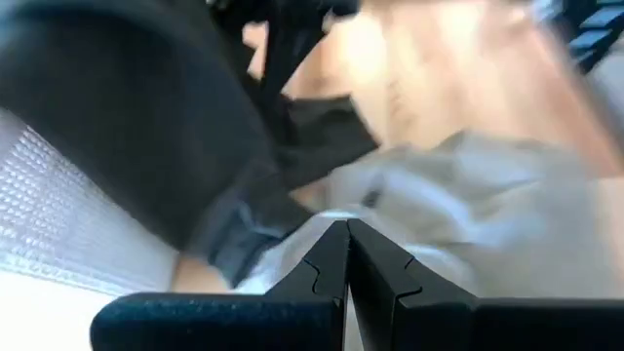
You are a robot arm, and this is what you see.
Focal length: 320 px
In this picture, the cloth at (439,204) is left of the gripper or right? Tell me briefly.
For the cloth at (439,204), it's right.
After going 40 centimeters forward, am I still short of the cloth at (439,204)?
no
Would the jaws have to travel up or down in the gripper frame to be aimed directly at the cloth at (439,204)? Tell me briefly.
Move down.
